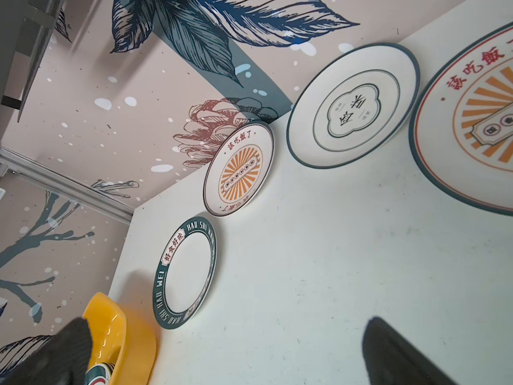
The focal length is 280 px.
**Would the hand remain short of the top plate at <353, 105> following a 23 centimeters forward move along its axis? True or false?**
True

**What's the left-right separation from the fingertips to the top plate at <353, 105>?**
Right: 17.2 centimeters

